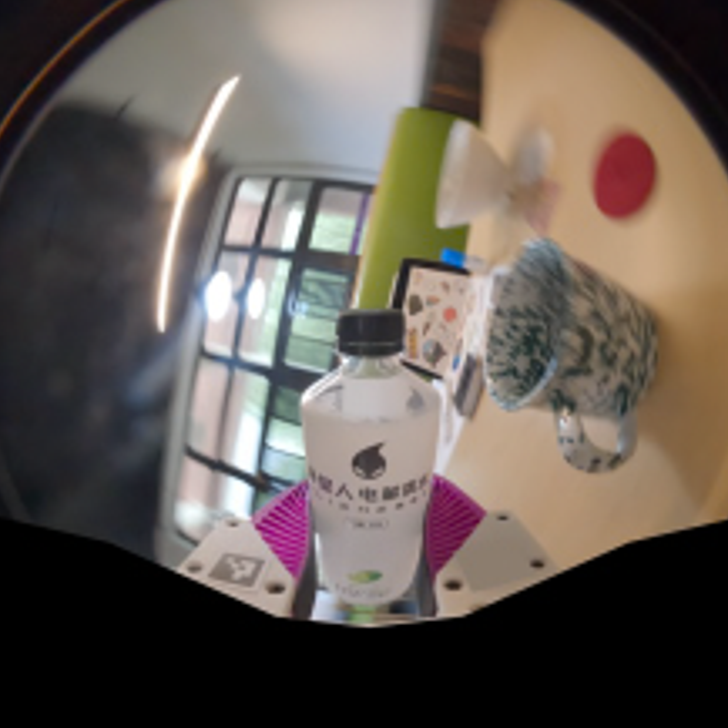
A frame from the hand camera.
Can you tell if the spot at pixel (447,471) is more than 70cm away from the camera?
Nope
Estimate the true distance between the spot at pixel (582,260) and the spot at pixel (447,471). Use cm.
38.0cm
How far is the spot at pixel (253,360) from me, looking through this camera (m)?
3.222m
